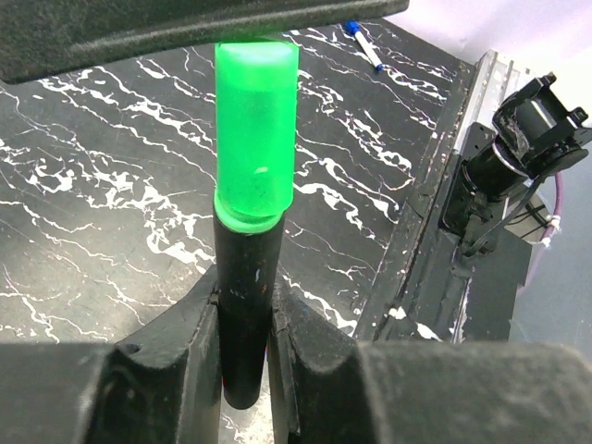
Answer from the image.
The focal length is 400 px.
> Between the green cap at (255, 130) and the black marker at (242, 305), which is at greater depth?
The black marker.
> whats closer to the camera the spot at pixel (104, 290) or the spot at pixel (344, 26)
The spot at pixel (104, 290).
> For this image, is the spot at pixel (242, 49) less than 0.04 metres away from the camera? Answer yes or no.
No.
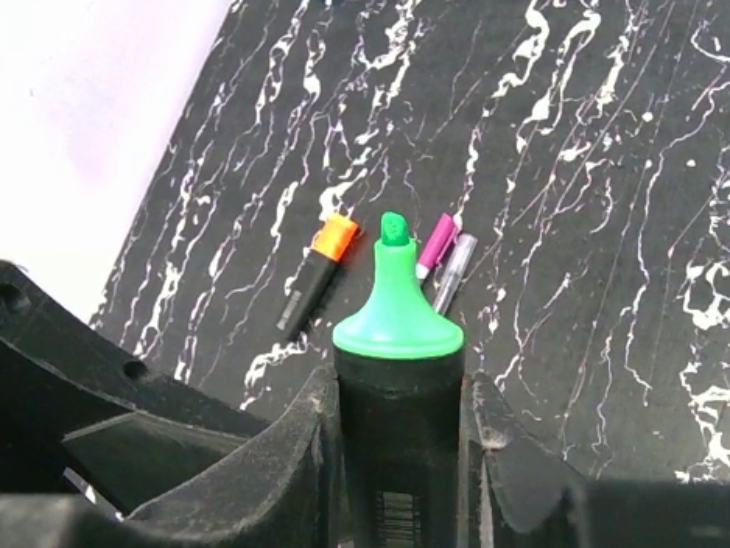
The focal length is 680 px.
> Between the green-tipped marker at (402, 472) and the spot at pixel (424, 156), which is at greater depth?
The spot at pixel (424, 156).
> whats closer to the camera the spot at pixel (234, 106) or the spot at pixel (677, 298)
The spot at pixel (677, 298).
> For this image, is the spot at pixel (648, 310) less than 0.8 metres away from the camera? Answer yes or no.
Yes.
